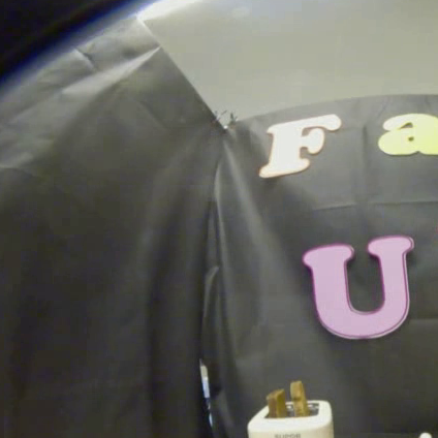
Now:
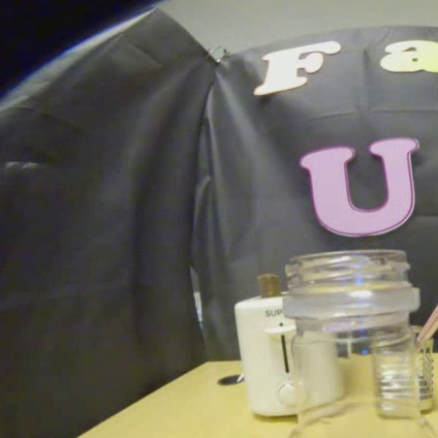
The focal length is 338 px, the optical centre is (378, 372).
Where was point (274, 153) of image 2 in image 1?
[278, 245]
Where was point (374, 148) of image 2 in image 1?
[372, 247]
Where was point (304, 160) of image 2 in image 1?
[306, 257]
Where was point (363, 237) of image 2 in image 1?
[361, 339]
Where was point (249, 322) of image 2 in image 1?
out of view
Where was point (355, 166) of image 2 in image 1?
[354, 266]
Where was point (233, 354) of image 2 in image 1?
out of view
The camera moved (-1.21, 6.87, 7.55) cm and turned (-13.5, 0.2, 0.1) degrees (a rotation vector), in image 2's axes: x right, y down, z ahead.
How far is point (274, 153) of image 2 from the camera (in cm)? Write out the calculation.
In image 1: (278, 245)
Lens distortion: too large to triangulate
Depth by eye: about 67.9 cm
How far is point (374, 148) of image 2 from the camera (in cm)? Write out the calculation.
In image 1: (372, 247)
Lens distortion: too large to triangulate
Depth by eye: about 67.1 cm
